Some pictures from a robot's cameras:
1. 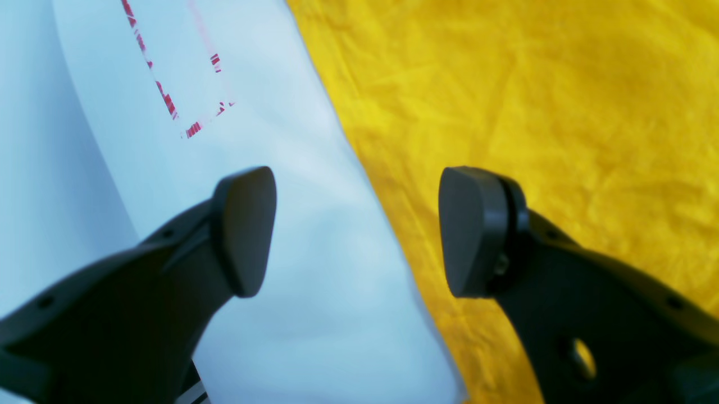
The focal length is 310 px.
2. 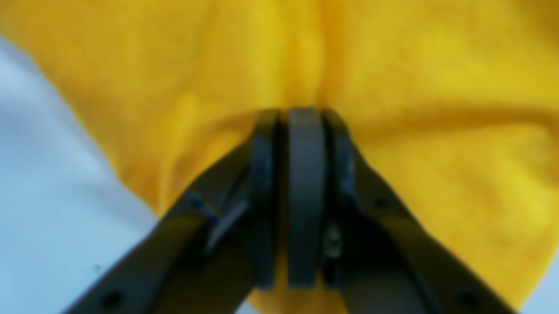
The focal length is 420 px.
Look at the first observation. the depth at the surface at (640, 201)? 14.5 cm
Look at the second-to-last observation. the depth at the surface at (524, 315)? 7.6 cm
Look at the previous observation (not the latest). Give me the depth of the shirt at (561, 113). 15.3 cm
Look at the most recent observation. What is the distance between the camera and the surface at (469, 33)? 11.8 cm
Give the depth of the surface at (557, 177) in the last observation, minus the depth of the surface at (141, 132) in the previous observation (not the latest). -20.5 cm
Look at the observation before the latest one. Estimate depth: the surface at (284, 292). 26.9 cm
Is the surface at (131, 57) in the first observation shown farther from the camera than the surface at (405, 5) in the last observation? yep
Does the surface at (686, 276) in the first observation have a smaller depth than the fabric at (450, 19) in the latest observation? nope
